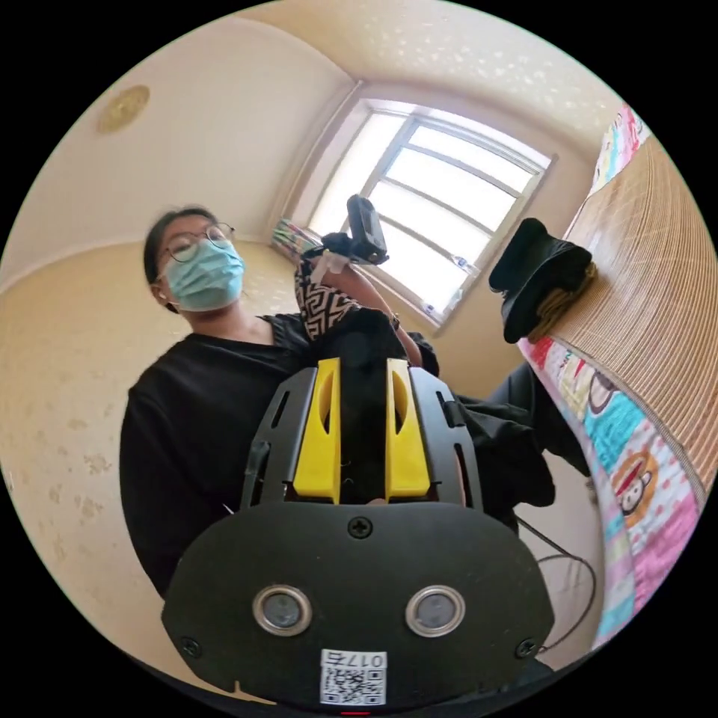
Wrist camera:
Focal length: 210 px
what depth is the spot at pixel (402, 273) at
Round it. roughly 2.1 m
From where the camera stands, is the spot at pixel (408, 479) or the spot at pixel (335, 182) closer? the spot at pixel (408, 479)
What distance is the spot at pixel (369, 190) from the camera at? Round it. roughly 2.0 m
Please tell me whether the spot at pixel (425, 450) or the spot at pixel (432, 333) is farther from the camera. the spot at pixel (432, 333)
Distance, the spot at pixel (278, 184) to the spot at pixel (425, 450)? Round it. roughly 3.6 m
